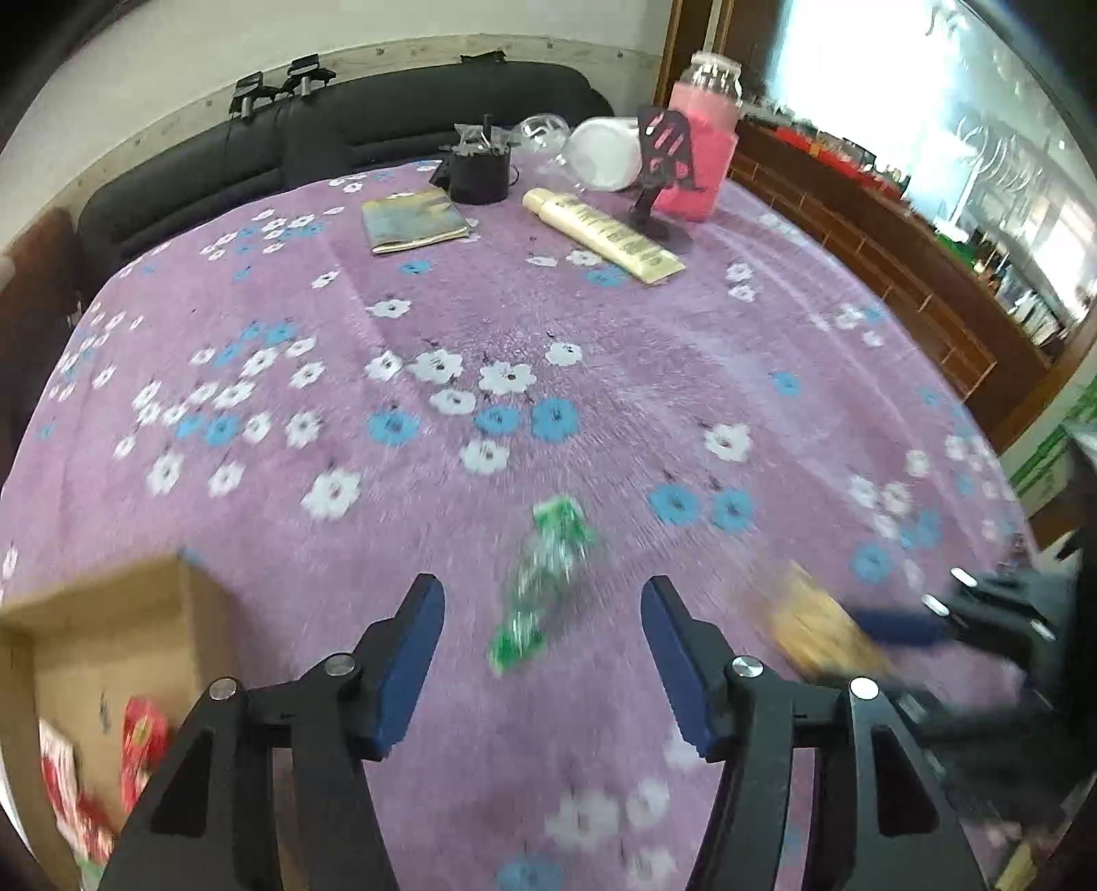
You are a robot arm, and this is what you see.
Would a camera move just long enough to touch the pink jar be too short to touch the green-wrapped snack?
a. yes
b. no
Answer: b
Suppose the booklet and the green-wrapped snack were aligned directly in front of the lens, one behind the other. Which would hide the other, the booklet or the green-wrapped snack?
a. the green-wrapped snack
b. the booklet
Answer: a
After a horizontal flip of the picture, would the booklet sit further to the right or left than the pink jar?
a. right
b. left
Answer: a
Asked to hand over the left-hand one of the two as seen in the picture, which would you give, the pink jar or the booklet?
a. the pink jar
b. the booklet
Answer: b
